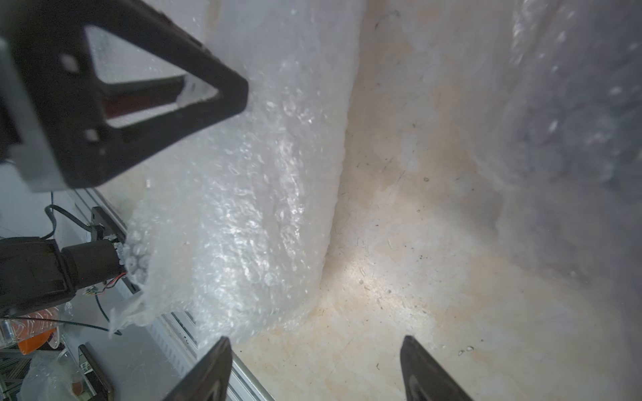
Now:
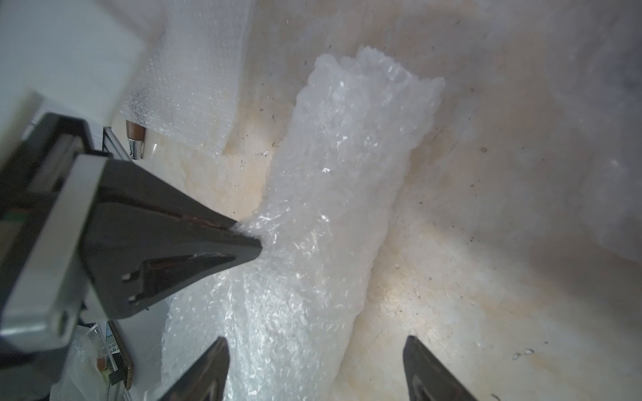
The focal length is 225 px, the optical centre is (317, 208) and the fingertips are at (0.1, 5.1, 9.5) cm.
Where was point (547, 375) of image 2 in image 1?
[484, 366]
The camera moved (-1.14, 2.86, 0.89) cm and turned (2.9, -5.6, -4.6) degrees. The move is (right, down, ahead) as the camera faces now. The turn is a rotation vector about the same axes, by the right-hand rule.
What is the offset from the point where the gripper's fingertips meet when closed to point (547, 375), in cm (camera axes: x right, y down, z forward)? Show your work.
Match in image 1: (484, 366)
Lens distortion: small
Without the rotation = (484, 366) rotated by (-2.9, 5.6, 4.6) degrees = (513, 414)
Parallax in y = 414 - 375 = 39 px
Pixels from centre = 414 - 208 = 206 px
Depth = (focal length × move down - pixels from centre × move ahead) / parallax = (225 × 2.86 - 206 × 0.89) / 39 = (643.5 - 183.34) / 39 = 460.16 / 39 = 11.8 cm
Right of the camera ≈ 12.1 cm
Down from the camera ≈ 8.2 cm
Offset = (right, down, depth) - fingertips = (12.1, 8.2, 11.8) - (0.1, 5.1, 9.5) = (12.0, 3.1, 2.3) cm
Between the fingers? no
